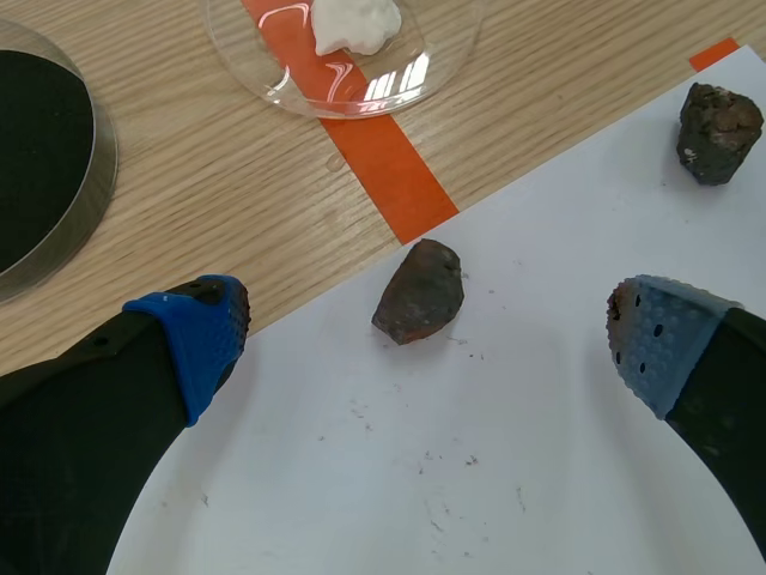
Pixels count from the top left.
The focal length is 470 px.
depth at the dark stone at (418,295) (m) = 0.111
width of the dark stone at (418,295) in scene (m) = 0.019
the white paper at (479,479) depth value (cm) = 12.0
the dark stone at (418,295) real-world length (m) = 0.027
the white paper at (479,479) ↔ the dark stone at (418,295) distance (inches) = 2.0
